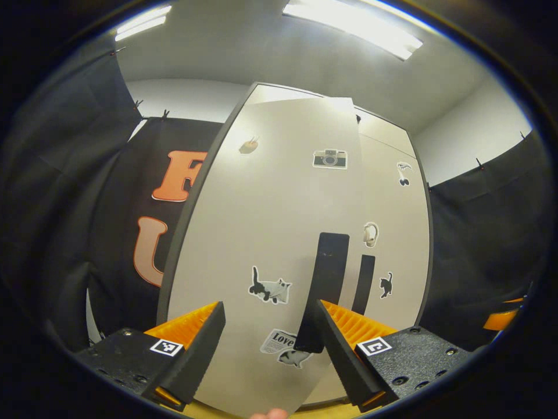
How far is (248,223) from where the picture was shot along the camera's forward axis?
0.893 ft

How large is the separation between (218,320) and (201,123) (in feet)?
3.51

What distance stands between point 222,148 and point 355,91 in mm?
1919

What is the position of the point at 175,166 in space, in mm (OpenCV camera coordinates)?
(-480, -230, 754)

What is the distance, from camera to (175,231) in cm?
25.0

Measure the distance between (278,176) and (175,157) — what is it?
714mm

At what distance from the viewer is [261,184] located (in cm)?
29.6

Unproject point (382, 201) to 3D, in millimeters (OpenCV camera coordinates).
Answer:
(204, -19, 326)

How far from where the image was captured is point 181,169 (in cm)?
75.8

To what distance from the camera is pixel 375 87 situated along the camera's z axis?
130.8 cm

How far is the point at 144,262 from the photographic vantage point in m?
0.59

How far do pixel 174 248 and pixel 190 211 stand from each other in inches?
2.74

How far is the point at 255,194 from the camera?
28.9cm

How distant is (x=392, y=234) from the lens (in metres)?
0.30

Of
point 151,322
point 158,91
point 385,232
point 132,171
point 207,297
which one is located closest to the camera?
point 207,297

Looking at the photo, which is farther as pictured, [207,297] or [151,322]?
[151,322]

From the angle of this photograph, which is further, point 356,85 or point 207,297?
point 356,85

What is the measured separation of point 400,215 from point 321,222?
0.627 ft

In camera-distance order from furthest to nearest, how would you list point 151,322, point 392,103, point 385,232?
point 392,103 > point 151,322 > point 385,232

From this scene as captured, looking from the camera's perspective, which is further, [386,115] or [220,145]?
[386,115]

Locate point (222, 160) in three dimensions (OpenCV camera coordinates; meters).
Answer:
(-0.098, -0.097, 0.306)

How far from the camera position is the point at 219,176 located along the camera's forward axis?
11.56 inches

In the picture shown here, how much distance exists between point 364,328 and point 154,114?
52.58 inches
